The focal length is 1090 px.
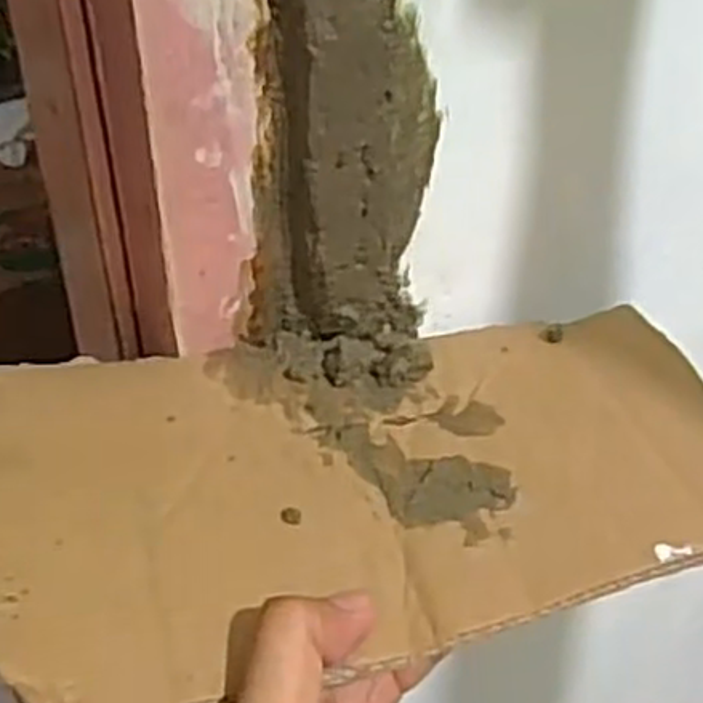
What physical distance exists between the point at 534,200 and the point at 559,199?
16 millimetres

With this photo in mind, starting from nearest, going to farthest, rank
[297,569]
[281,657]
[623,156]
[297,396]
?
[281,657] → [297,569] → [297,396] → [623,156]

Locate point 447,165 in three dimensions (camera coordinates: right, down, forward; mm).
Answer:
(36, -69, 401)

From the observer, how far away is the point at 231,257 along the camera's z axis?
0.40 meters

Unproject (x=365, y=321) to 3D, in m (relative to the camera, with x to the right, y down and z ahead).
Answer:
(0.006, -0.012, 0.423)

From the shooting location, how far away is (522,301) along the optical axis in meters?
0.47

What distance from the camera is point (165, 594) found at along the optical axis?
1.096 feet

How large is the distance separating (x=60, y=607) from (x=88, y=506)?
0.04 m

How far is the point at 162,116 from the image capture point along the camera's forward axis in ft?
1.14

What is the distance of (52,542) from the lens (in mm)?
339

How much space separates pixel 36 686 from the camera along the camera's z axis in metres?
0.31

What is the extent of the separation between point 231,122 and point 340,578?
15.2 centimetres

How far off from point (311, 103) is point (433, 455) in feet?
0.42

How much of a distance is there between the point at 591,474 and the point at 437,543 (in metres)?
0.06

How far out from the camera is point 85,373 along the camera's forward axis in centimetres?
38.9

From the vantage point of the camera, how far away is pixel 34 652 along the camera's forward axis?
0.31 m

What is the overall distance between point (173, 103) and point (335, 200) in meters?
0.07

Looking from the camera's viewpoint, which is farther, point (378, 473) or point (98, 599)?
point (378, 473)

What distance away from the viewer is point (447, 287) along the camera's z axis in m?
0.44

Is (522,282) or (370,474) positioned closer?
(370,474)

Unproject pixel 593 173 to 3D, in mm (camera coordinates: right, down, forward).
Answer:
(102, -75, 448)

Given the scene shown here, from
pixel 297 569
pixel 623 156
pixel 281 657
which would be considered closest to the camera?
pixel 281 657

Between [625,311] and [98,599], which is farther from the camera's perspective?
[625,311]
